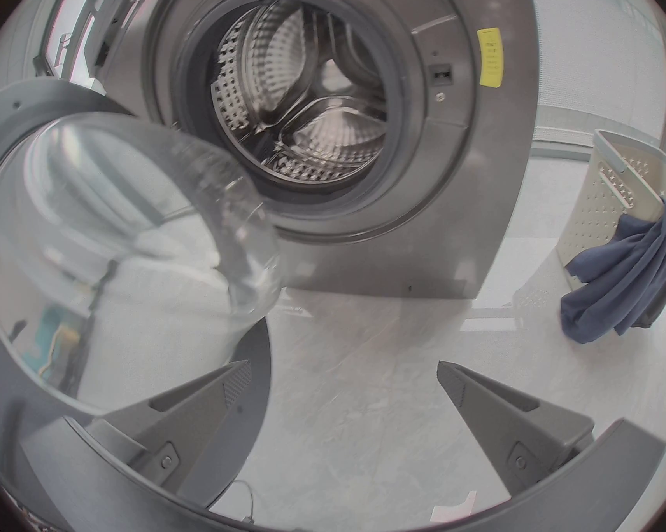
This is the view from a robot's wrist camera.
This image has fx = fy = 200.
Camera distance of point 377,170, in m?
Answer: The depth is 0.233 metres.
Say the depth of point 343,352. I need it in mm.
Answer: The depth is 495 millimetres.
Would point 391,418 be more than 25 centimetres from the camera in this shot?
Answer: Yes
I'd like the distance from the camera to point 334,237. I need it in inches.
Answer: Looks like 14.7 inches.
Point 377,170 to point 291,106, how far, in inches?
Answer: roughly 15.4 inches
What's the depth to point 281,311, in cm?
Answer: Roughly 64.0 centimetres.
